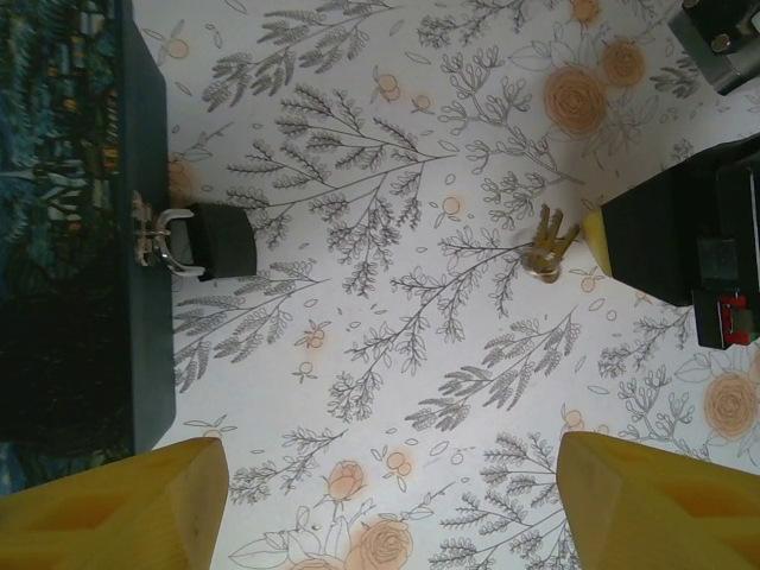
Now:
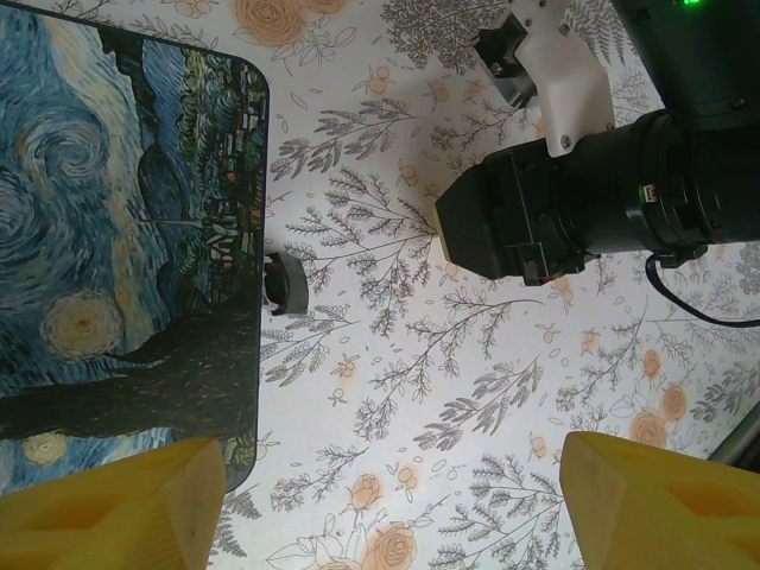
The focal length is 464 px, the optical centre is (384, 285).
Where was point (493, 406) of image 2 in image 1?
[511, 375]
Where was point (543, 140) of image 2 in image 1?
moved
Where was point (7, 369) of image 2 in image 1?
out of view
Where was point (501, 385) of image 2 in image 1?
[522, 348]
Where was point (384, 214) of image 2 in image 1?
[356, 141]
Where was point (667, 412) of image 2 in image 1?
[758, 374]
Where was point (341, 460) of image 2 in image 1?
[313, 445]
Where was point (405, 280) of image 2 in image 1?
[388, 224]
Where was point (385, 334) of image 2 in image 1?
[363, 293]
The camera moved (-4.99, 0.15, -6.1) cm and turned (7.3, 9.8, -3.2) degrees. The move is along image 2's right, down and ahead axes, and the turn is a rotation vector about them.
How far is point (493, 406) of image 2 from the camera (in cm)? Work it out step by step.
In image 1: (511, 375)
Lens distortion: small
With the camera's turn undone = (511, 375) rotated by (-7.3, -9.8, 3.2) degrees = (425, 439)
Shift in x = 425 − 493 = -68 px
Pixels from centre = 425 − 384 = 41 px
Depth = (focal length × move right − pixels from centre × move ahead) ÷ shift = (464 × (-4.99) − 41 × (-6.1)) ÷ (-68) = (-2315.36 − (-250.1)) ÷ (-68) = -2065.26 ÷ (-68) = 30.4 cm
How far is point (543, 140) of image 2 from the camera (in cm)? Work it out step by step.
In image 1: it moved, so can't triangulate
Depth ≈ 21.4 cm
